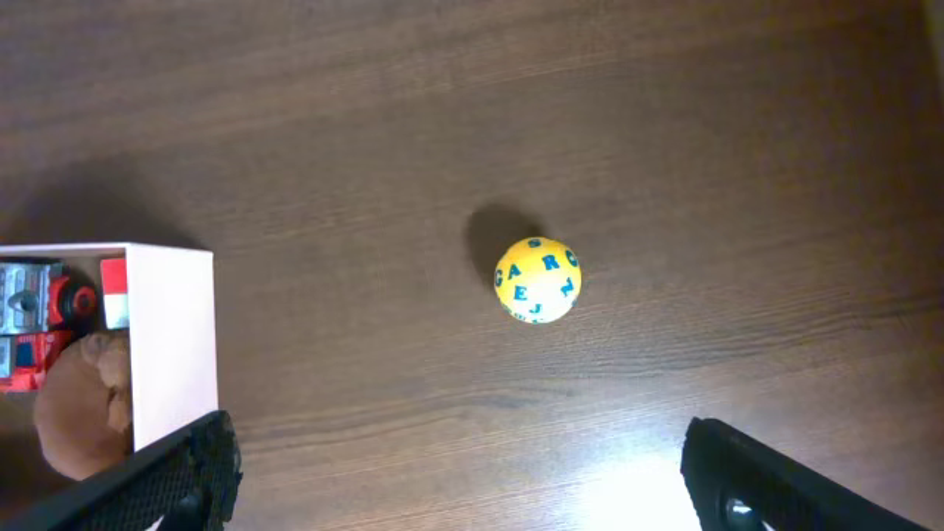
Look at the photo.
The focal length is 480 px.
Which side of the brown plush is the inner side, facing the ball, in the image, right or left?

right

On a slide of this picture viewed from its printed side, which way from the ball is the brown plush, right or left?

left

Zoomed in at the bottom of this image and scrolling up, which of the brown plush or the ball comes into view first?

the brown plush

